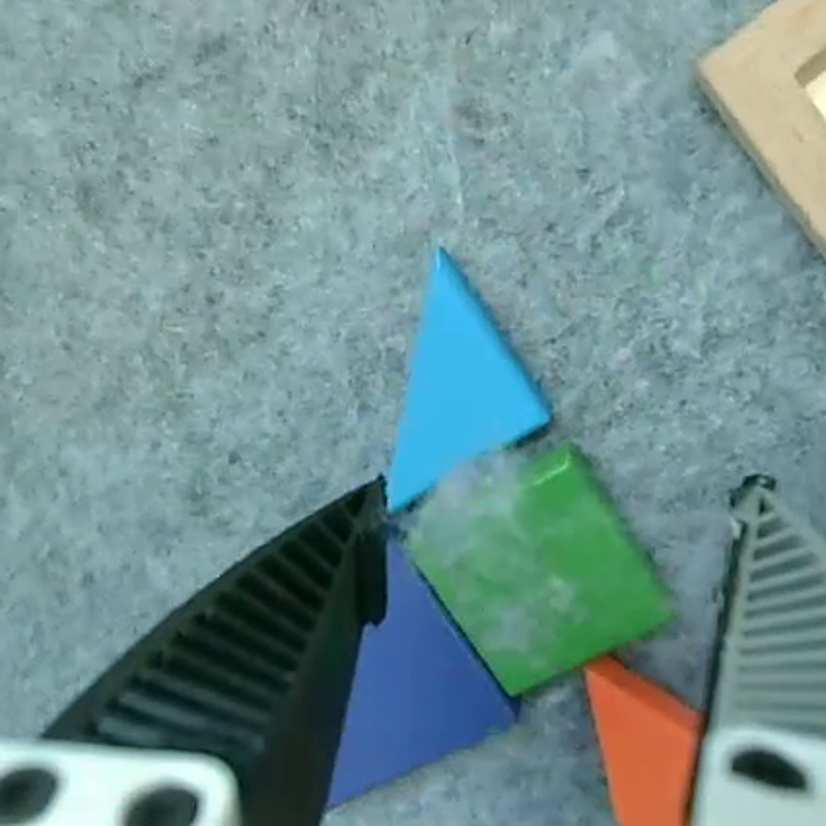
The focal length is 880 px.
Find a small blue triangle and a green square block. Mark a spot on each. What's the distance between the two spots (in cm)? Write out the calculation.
Small blue triangle: pixel (473, 403), depth ≈ 14.6 cm
Green square block: pixel (529, 558), depth ≈ 15.1 cm
Offset across the image ≈ 2.9 cm
Depth offset = 15.1 − 14.6 = 0.5 cm
Total distance = √(offset across the image² + depth offset²) = √(2.9² + 0.5²) = 2.9 cm
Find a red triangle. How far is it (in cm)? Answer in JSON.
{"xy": [646, 729], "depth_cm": 15.7}
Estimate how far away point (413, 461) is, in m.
0.150
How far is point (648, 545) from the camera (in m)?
0.158
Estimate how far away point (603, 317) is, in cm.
14.8
